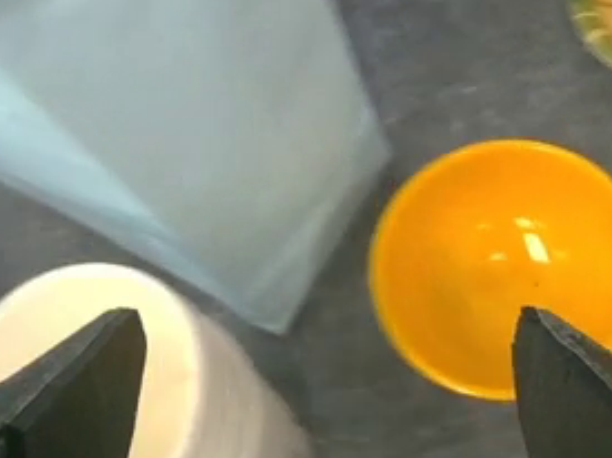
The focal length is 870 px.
Prompt: Is the distance from the camera to the spot at (359, 430) greater than the distance to the spot at (107, 45)? (yes/no)
Response: yes

Prompt: Estimate the distance between the camera and the spot at (136, 18). Write numbers in words.
Response: twenty-five centimetres

Prompt: Judging by depth only, is the spot at (366, 241) nearer to the viewer than the spot at (181, 192)? (yes/no)
Response: no

Prompt: Tell me which of the spot at (119, 407) and the spot at (528, 112) is more distant from the lens.
Response: the spot at (528, 112)

